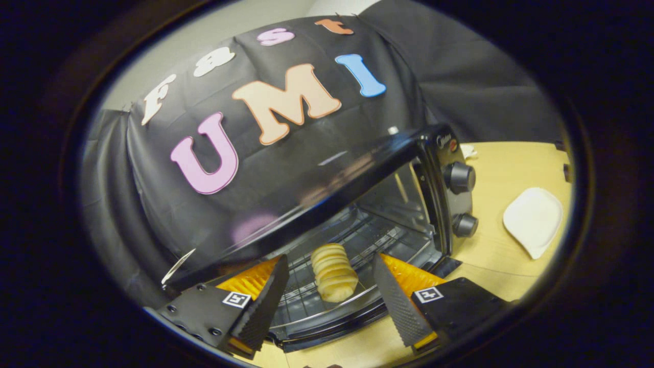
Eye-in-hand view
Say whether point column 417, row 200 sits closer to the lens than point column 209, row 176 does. yes
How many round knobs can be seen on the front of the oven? Two round knobs can be seen.
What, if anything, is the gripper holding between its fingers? Nothing; its fingers are open
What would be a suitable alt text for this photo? Fisheye view of an open robot gripper in front of a black toaster oven with a ridged, yellowish item inside.
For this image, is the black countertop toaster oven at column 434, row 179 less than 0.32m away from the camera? yes
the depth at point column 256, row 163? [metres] 0.559m
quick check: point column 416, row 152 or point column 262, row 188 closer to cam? point column 416, row 152
